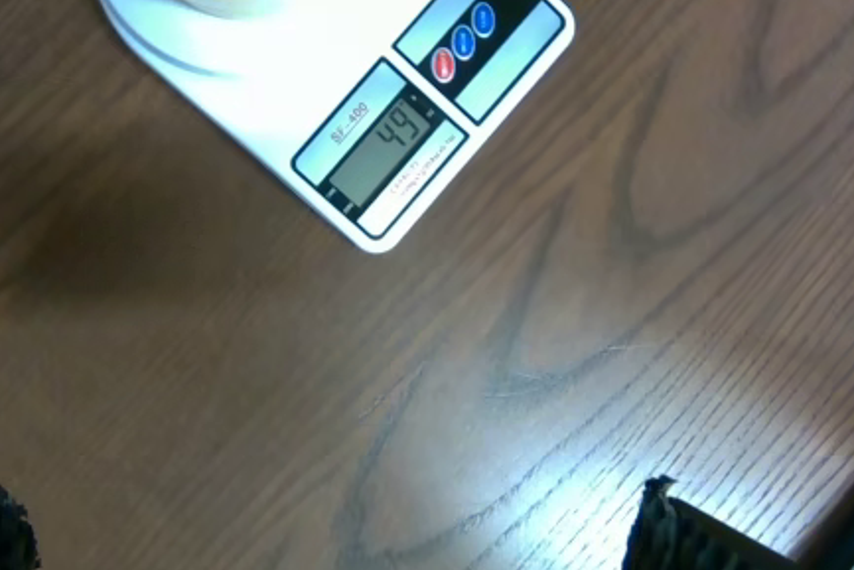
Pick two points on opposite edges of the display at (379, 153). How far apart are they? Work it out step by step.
True size ≈ 5.0 cm
Opposite edges: (345, 194), (414, 113)
Size in pixels = √((414 − 345)² + (194 − 113)²) = 106 px
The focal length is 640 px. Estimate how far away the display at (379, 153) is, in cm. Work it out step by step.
Distance from the camera = focal length × true size / size in pixels = 640 × 5.0 / 106 = 30.2 cm
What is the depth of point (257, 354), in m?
0.312
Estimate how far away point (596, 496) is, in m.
0.308
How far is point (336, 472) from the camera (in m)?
0.309
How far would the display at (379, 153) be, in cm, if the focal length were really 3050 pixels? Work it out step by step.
Distance from the camera = focal length × true size / size in pixels = 3050 × 5.0 / 106 = 143.9 cm
